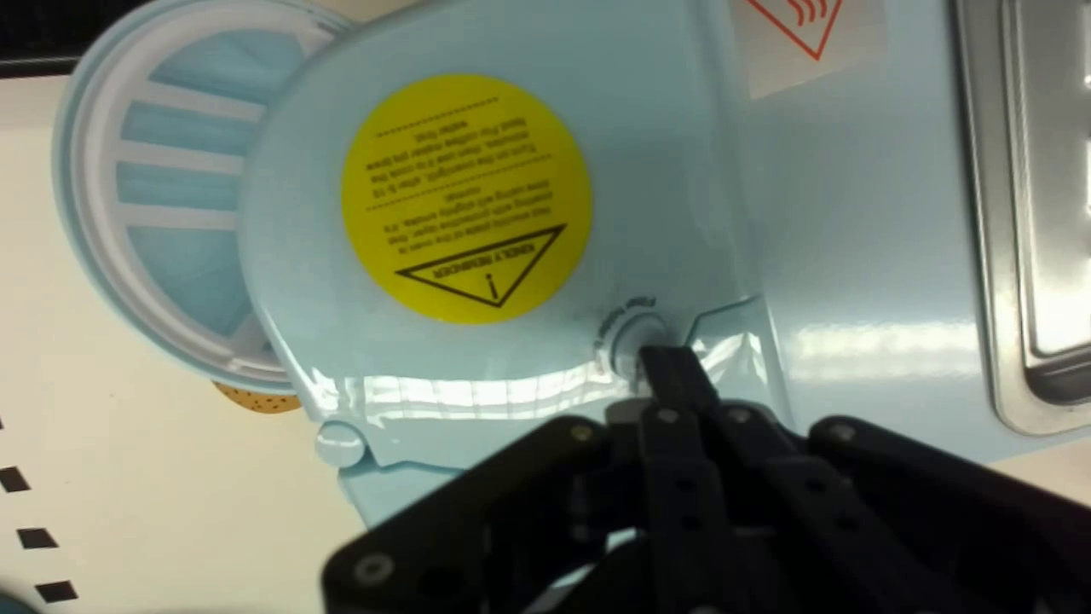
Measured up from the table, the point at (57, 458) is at 0.0 inches.
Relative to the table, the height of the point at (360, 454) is 8.4 inches.
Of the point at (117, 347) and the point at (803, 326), the point at (117, 347) is lower.
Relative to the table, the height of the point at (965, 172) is 7.9 inches.
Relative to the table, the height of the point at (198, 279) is 7.1 inches.
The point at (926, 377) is 7.9 inches above the table.
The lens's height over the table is 14.5 inches.
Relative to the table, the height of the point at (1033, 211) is 7.8 inches.
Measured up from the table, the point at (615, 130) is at 8.2 inches.
